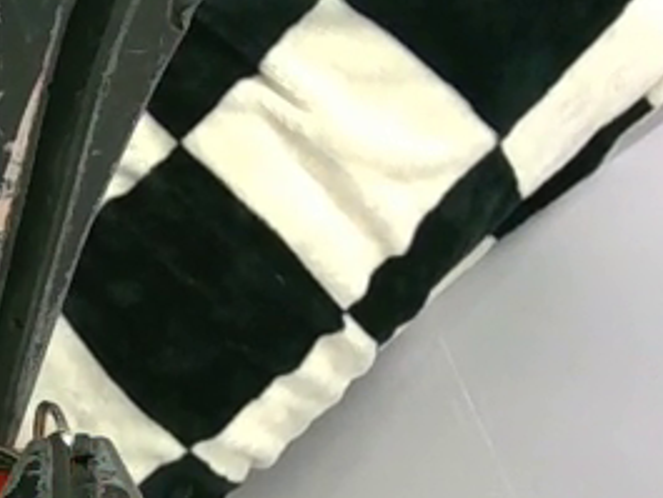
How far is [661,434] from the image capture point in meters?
0.778

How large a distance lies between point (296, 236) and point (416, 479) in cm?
27.2

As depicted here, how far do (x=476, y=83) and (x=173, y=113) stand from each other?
0.604 ft

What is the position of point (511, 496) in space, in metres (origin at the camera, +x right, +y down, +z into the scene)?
(0.125, 0.179, 0.812)

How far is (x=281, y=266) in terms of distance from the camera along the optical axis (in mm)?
664

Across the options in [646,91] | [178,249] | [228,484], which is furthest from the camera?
[646,91]

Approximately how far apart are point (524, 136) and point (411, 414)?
9.56 inches

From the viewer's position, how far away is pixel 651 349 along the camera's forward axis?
79.9 centimetres

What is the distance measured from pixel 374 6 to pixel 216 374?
9.26 inches

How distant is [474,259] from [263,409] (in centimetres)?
24.7

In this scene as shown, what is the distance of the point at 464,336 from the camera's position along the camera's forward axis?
86.5 centimetres

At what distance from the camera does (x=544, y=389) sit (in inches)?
32.49

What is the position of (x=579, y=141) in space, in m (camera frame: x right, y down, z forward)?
(0.161, -0.071, 0.796)

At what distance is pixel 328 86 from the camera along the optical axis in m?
0.661

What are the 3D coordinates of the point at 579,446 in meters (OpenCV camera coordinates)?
(0.167, 0.139, 0.801)

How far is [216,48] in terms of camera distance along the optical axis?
0.654m

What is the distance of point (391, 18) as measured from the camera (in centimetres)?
66.5

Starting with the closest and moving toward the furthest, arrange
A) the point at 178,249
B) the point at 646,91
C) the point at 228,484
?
1. the point at 178,249
2. the point at 228,484
3. the point at 646,91

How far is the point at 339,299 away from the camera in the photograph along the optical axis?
69.7cm

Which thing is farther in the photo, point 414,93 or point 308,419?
point 308,419

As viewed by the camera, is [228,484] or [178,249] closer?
[178,249]

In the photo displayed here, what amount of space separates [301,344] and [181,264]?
9.8cm

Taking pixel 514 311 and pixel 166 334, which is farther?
pixel 514 311
